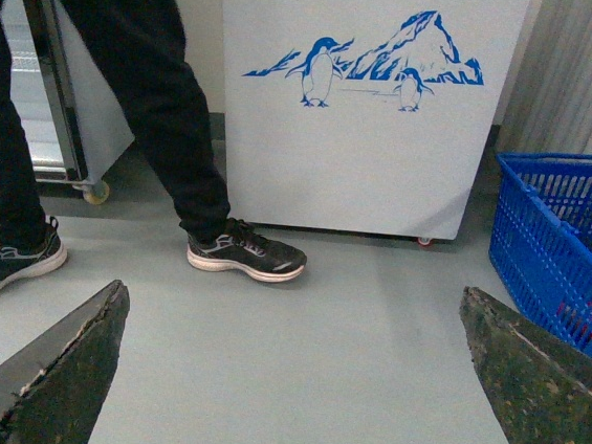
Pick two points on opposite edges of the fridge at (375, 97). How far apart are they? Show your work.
Real size ≈ 52.0 cm
Endpoints: (225, 97), (499, 97)
Size in pixels = 499 - 225 = 274 px
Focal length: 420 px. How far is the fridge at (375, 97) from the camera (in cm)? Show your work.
Depth = focal length × real size / size in pixels = 420 × 52.0 / 274 = 79.7 cm
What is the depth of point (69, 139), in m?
0.946
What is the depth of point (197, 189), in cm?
81.2
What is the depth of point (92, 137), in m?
1.019
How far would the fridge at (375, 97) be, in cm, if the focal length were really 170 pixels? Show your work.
Depth = focal length × real size / size in pixels = 170 × 52.0 / 274 = 32.3 cm
